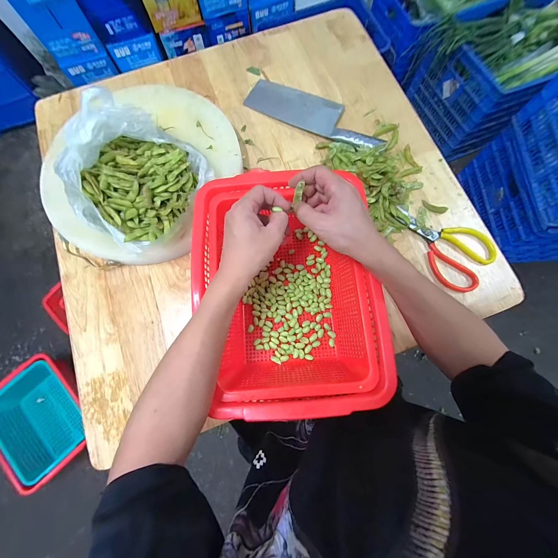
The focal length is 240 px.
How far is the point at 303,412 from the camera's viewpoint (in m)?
0.304

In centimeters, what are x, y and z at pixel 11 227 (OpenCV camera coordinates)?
(-144.8, -27.9, 130.2)

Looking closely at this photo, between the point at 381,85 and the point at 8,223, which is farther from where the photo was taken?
the point at 8,223

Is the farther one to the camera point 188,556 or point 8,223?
point 8,223

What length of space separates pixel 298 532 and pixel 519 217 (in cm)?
125.6

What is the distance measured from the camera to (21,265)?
4.090ft

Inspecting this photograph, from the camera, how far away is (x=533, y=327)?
121.3 cm

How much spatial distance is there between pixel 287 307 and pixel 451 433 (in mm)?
260

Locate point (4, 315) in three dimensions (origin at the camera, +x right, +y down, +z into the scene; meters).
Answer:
(-1.351, 0.180, 1.185)

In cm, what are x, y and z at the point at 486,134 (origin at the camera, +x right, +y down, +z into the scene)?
(107.6, -74.9, 124.9)

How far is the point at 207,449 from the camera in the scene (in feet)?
3.438

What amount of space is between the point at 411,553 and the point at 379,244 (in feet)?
0.866

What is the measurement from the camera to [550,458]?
202 mm

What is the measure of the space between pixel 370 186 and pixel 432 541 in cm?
45.5

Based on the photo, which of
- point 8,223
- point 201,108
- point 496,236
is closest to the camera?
point 201,108

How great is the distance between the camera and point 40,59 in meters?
1.326

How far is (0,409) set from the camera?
0.994 m

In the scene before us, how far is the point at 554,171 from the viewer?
2.713 ft

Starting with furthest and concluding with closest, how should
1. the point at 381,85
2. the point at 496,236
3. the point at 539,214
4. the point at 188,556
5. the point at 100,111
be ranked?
1. the point at 496,236
2. the point at 539,214
3. the point at 381,85
4. the point at 100,111
5. the point at 188,556

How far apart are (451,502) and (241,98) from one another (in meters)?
0.705

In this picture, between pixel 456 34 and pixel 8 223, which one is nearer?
pixel 456 34

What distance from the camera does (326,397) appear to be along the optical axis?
1.036 feet

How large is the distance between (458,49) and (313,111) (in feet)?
3.719
